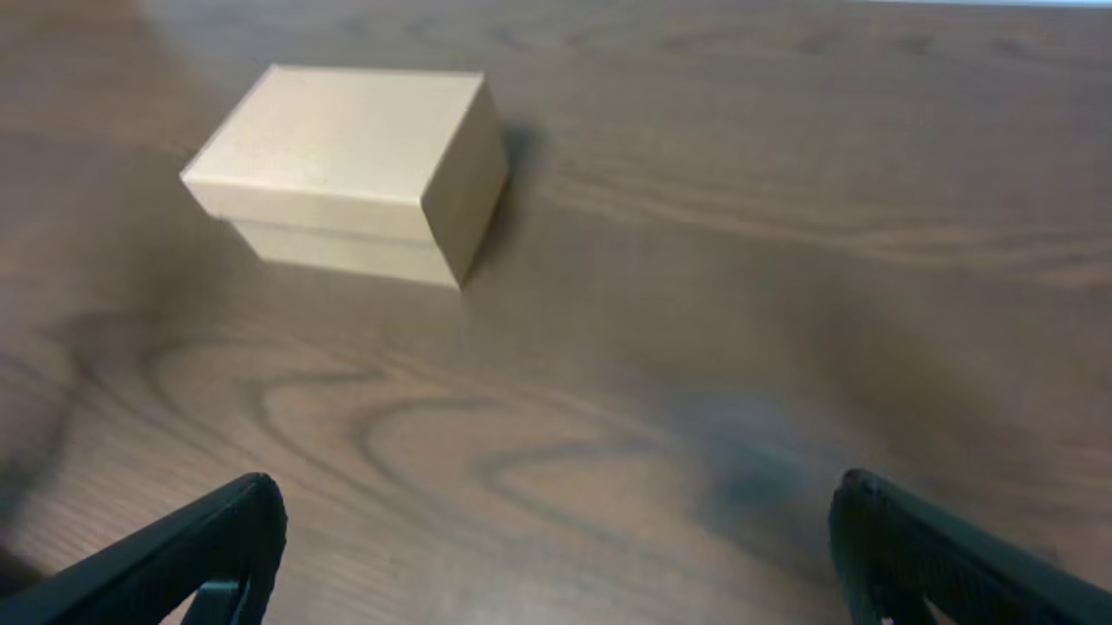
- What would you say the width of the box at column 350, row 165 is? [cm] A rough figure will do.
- The physical width of the box at column 350, row 165 comes out to 16 cm.
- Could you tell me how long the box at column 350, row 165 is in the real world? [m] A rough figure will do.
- In the real world, the longest dimension of the box at column 350, row 165 is about 0.22 m.
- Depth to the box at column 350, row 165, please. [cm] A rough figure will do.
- Measured from the camera, the box at column 350, row 165 is 38 cm away.
